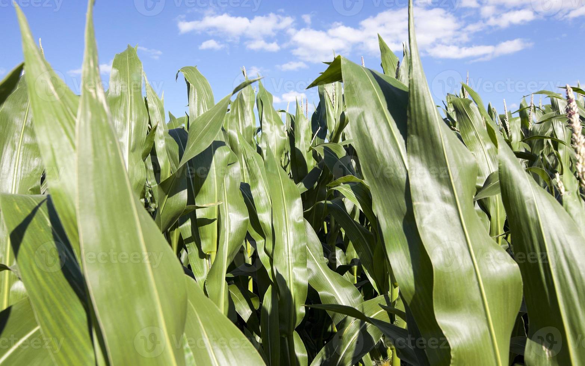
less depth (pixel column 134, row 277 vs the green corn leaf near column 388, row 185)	pixel column 134, row 277
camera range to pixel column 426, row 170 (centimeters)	57.1
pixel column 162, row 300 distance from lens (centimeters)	44.1
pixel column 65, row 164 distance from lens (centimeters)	43.5
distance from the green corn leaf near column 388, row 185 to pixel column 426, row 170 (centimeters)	5.4
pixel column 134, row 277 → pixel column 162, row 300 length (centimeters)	3.8
